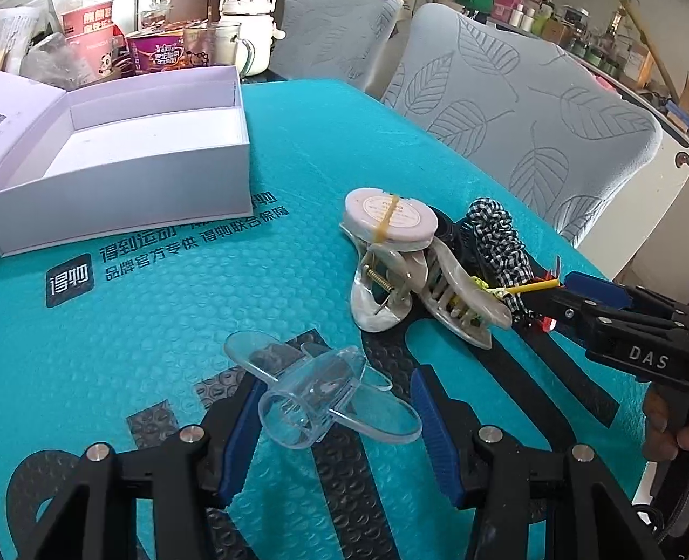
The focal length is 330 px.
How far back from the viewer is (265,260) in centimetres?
20.3

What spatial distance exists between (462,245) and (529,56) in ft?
1.427

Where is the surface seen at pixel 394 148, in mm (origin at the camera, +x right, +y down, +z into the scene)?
(54, -144, 338)

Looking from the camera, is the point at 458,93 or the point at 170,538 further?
the point at 458,93

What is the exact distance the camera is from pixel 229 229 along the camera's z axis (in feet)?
0.710

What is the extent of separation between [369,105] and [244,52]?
20.6 centimetres

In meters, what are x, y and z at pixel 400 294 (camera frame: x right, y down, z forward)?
(0.029, 0.007, 0.170)

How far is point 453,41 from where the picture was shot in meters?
0.423

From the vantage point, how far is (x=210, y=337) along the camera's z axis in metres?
0.161

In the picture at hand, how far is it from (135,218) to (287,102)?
0.271 metres

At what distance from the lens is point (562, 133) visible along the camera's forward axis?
14.25 inches

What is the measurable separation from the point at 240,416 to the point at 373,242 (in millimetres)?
111

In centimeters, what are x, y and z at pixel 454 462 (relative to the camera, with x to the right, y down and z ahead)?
(2.7, 4.4, 6.8)

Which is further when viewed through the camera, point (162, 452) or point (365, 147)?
point (365, 147)

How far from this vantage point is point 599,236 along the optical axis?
3.717ft

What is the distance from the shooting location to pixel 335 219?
0.240m

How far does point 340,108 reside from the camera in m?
0.381

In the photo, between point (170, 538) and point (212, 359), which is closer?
point (170, 538)

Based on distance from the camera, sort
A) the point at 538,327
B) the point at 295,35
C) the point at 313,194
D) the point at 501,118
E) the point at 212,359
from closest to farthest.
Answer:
the point at 212,359 < the point at 538,327 < the point at 313,194 < the point at 501,118 < the point at 295,35

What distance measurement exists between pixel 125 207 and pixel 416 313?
0.203 metres

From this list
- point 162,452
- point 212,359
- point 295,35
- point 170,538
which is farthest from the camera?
point 295,35

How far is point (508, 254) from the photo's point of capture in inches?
8.19

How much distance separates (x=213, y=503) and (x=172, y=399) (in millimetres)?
92
